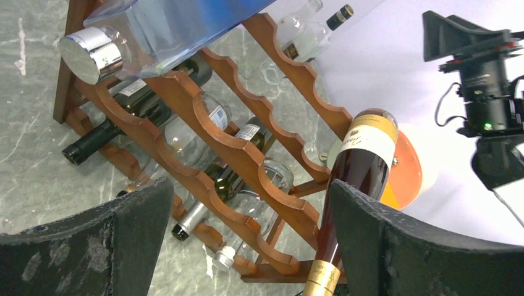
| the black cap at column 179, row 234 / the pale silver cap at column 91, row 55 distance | 315 mm |
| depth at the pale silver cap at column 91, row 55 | 174 mm |
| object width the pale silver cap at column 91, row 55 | 37 mm |
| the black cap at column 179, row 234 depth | 420 mm |
